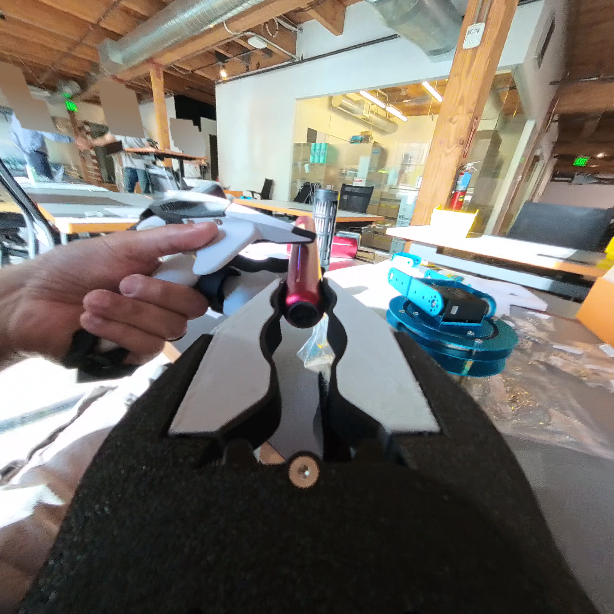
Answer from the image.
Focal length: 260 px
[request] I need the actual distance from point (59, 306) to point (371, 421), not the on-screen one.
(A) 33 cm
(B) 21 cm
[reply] B
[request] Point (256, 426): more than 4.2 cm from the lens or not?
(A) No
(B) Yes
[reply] B
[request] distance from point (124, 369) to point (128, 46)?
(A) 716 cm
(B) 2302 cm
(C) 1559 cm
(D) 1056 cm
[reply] A
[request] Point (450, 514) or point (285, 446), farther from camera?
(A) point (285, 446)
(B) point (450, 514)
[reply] A
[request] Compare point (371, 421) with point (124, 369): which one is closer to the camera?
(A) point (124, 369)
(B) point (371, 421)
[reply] B
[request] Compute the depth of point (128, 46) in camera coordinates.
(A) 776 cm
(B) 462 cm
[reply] B
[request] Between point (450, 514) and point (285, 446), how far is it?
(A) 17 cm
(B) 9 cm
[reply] A
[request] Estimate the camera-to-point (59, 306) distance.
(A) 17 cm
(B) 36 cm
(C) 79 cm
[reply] A
